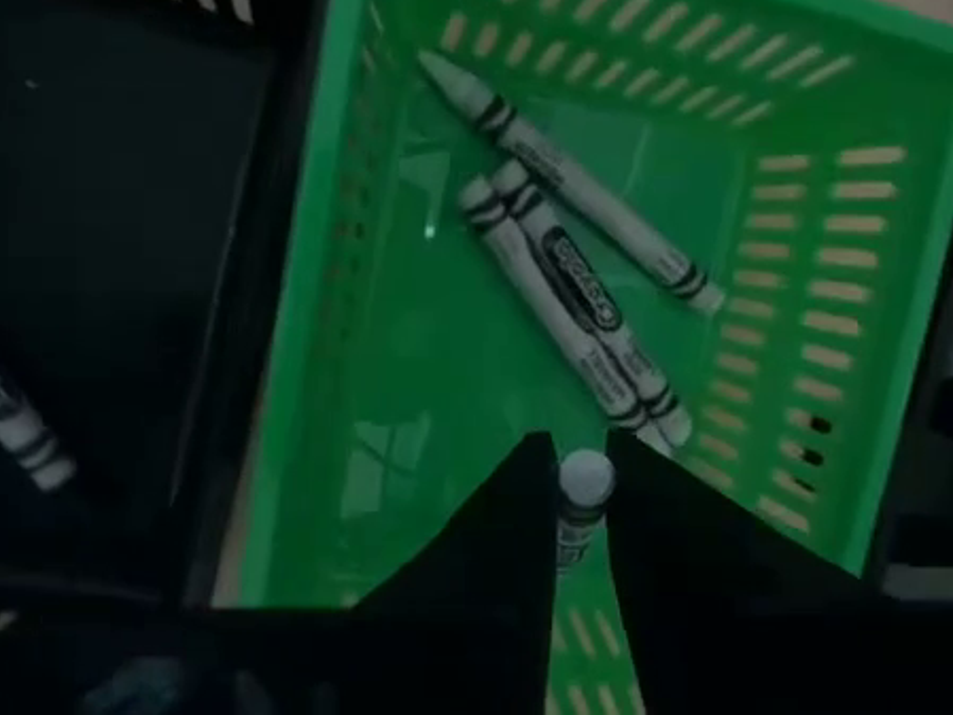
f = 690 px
Question: If this photo were rotated a quarter turn clockwise, which part would the black basket seen at (x=96, y=270) end up in, top or bottom?
Answer: Top.

Question: To centre the black basket seen at (x=96, y=270) in the next shot, should the wrist yaw left or right?
Answer: Left.

Question: One statement says the green basket seen at (x=837, y=228) is right of the image centre; another says it is left. Which should be rejected, the second or the first?
Answer: The second.

Question: For the green basket seen at (x=837, y=228) to come early in a sideways sweep across the picture, which side should the sweep start on, right or left?
Answer: Right.

